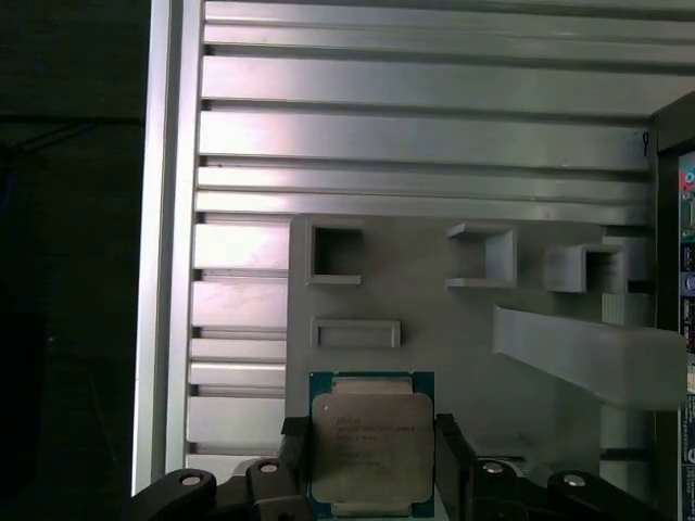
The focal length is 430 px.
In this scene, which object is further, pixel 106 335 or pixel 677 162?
pixel 106 335

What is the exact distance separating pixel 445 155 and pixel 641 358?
19.0cm

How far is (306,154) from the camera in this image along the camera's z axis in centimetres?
30.3

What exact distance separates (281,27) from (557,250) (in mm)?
246

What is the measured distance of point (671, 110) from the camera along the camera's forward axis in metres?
0.279

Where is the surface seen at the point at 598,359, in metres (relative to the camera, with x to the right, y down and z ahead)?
(0.099, 0.037, 0.167)

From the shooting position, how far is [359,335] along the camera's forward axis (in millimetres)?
283

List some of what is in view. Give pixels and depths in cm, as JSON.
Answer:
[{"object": "cpu", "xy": [371, 434], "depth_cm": 14.9}]

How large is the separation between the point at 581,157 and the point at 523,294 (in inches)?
4.27

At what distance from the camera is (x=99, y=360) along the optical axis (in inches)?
44.34

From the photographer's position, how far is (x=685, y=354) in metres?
0.156

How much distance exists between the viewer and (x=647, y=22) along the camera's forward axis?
1.020 feet

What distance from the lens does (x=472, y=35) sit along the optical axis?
309 mm

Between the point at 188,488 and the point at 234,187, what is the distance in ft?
0.766

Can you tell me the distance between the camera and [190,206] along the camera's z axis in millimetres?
301

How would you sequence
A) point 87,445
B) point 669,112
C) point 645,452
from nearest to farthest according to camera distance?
point 669,112 → point 645,452 → point 87,445

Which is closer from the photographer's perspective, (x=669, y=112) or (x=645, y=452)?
(x=669, y=112)

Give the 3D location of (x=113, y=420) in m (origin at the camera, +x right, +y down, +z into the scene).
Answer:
(-0.609, 0.409, 1.121)
